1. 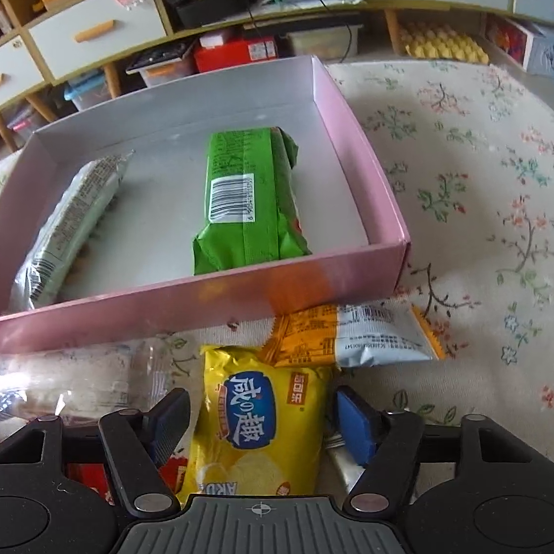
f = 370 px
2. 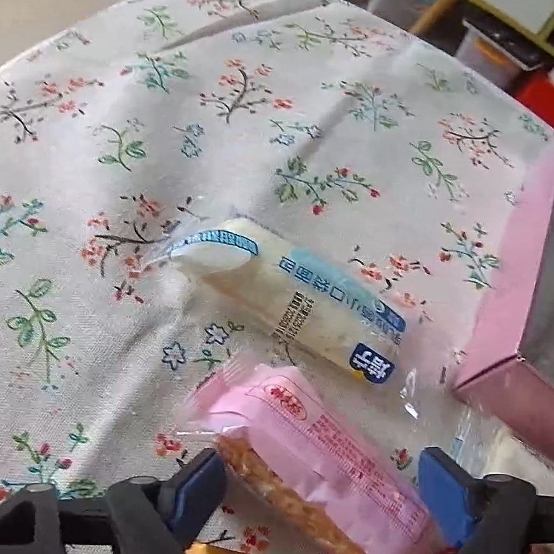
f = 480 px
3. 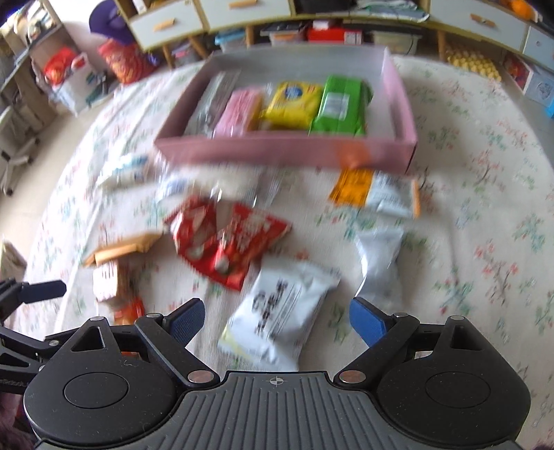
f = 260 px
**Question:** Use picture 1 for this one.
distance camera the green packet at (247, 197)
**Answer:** 16.5cm or so.

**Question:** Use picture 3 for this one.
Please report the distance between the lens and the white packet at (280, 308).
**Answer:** Depth: 17.1cm.

